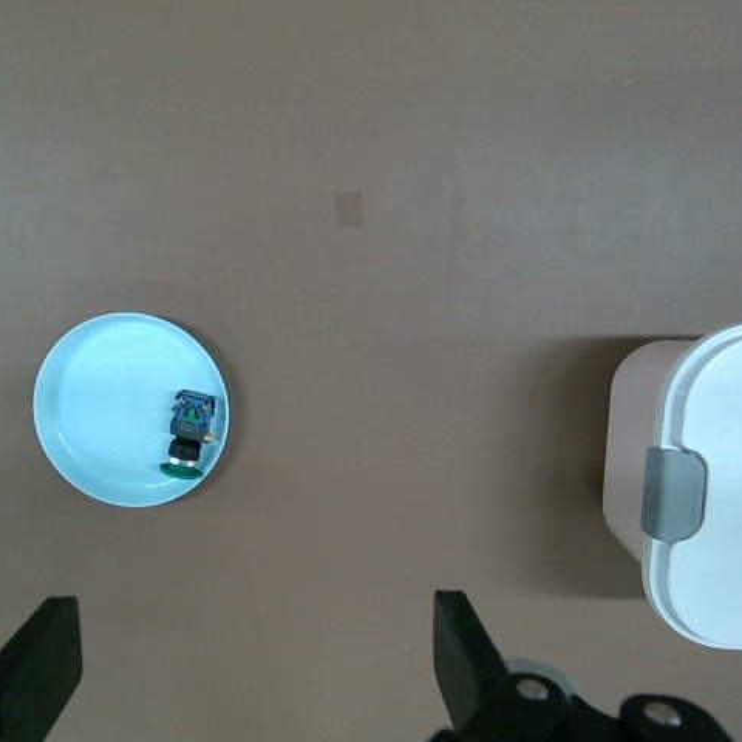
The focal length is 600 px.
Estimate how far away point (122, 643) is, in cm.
61.0
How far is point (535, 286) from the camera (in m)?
0.54
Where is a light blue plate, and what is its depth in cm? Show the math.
Position in the image: (110, 379)
Edges: (130, 314), (130, 506)
Span in the image = 506 - 314 = 192 px
Physical span ≈ 18.2 cm
Depth = focal length × physical span / span in the image = 600 × 18.2 / 192 = 56.9 cm
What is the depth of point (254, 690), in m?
0.61
